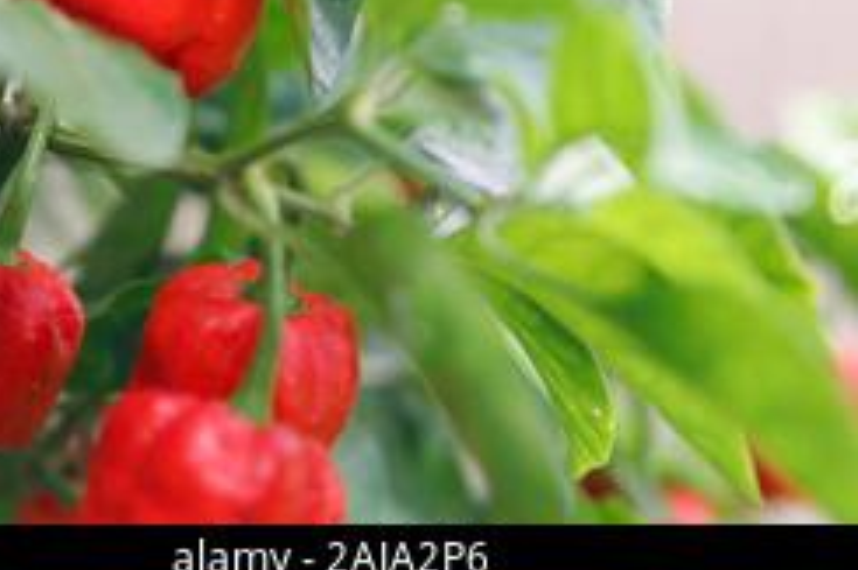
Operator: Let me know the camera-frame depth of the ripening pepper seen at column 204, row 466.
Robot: 58.8 cm
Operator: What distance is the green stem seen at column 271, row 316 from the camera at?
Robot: 60.0 cm
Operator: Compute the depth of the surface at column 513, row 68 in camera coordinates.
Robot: 59.9 cm
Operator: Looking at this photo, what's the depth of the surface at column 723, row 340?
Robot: 58.0 cm
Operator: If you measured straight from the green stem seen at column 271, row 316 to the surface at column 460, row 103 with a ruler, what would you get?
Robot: 4.1 cm
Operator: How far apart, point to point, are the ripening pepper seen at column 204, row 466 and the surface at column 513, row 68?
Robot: 7.0 cm
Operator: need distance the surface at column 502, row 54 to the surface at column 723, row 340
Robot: 5.2 cm
